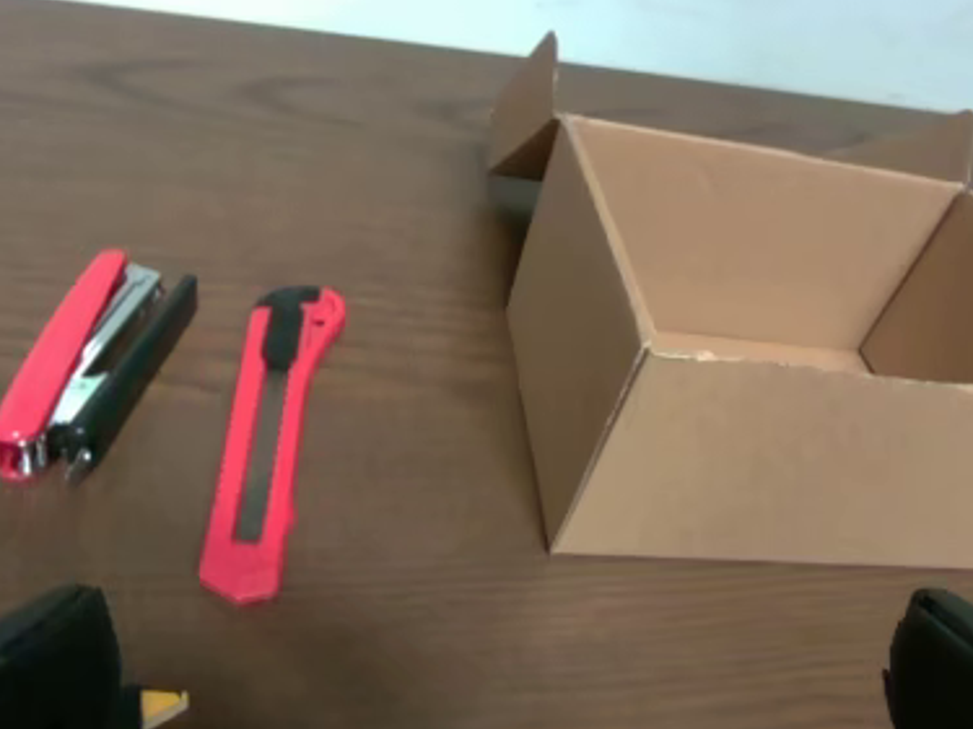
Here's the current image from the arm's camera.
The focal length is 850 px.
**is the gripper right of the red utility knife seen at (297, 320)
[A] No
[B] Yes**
[B] Yes

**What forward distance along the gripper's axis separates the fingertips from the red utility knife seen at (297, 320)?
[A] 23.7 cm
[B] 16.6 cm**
[A] 23.7 cm

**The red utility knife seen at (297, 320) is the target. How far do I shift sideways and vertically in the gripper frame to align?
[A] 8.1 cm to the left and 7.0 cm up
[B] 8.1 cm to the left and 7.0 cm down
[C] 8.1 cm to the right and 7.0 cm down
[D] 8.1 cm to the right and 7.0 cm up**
[B] 8.1 cm to the left and 7.0 cm down

